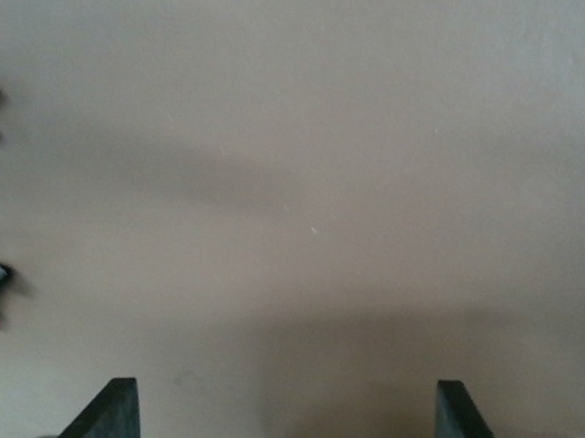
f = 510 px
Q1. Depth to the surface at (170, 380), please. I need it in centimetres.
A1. Approximately 42.9 cm.

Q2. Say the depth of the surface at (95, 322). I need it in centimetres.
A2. Approximately 41.6 cm.

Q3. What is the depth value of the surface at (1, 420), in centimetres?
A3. Approximately 46.5 cm.

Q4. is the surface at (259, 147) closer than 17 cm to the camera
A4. No.

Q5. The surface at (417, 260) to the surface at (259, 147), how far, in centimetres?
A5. Approximately 14.0 cm.

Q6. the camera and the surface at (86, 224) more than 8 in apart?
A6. Yes.

